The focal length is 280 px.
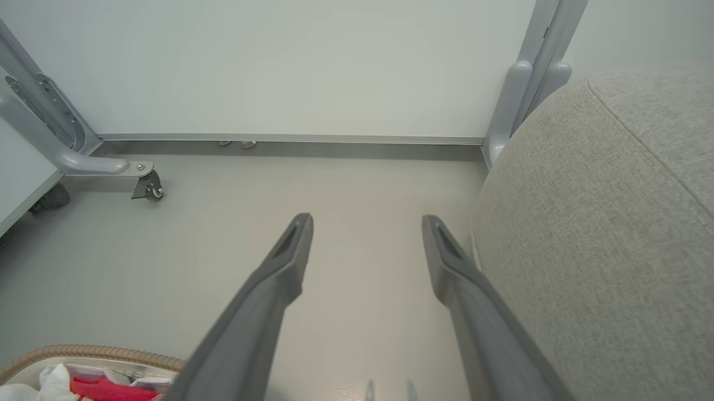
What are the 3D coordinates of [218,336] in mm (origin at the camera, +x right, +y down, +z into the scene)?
(-31, 31, 62)

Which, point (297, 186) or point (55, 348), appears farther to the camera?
point (297, 186)

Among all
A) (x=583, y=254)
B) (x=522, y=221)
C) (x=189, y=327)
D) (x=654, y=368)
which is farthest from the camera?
(x=189, y=327)

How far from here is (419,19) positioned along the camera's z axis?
0.430m

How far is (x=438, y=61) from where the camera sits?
1.558 feet

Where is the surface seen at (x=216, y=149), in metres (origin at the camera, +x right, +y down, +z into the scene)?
(-0.368, -0.134, 0.723)

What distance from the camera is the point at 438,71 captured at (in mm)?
488

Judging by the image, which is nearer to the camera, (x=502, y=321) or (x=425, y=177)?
(x=502, y=321)

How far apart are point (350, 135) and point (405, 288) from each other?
1.122 feet

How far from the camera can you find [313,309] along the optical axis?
0.429 meters

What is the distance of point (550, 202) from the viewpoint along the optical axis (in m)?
0.211

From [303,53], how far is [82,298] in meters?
0.585

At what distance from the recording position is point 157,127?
2.082 ft

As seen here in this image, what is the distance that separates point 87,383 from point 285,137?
503 mm

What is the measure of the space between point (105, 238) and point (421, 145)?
28.55 inches

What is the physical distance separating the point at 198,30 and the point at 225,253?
40.1cm

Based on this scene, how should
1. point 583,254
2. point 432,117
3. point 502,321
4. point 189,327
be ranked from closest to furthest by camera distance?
point 502,321
point 583,254
point 189,327
point 432,117

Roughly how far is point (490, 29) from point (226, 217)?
588 mm

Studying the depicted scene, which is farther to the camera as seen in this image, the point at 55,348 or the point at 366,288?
the point at 366,288

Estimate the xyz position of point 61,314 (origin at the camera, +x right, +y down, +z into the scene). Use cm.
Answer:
(-50.7, 19.9, 44.5)

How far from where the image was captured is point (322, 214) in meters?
0.556

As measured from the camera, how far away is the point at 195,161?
696 mm

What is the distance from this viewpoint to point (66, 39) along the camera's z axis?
1.612 ft
